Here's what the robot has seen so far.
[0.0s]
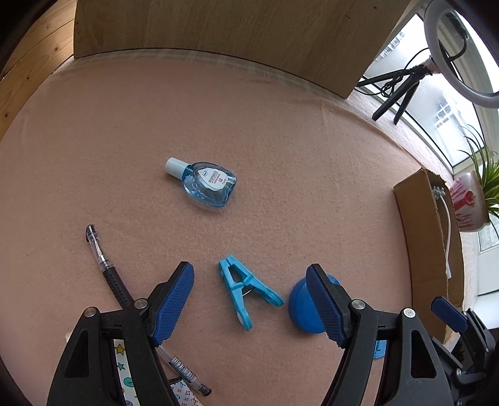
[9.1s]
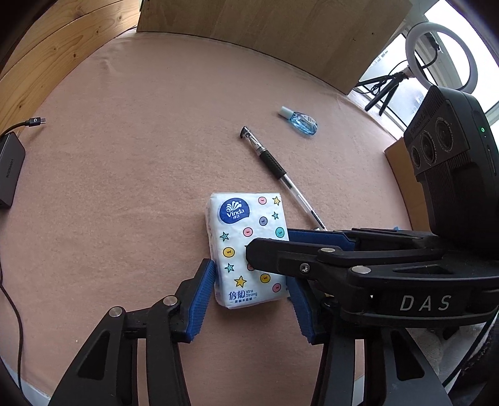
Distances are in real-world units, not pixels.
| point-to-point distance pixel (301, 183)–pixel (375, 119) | 19.3 inches. |
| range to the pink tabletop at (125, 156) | 5.2 inches. |
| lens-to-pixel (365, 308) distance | 2.1 inches. |
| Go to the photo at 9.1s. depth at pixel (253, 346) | 4.7 inches. |
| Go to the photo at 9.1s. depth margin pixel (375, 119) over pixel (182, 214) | 12.1 inches. |
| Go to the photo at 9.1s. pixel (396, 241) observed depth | 4.0 inches. |
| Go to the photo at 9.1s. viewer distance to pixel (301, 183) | 7.7 inches. |
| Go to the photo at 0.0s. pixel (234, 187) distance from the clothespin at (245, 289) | 3.1 inches. |
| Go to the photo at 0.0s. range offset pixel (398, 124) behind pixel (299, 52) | 6.0 inches. |
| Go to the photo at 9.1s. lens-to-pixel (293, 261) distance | 3.5 inches. |
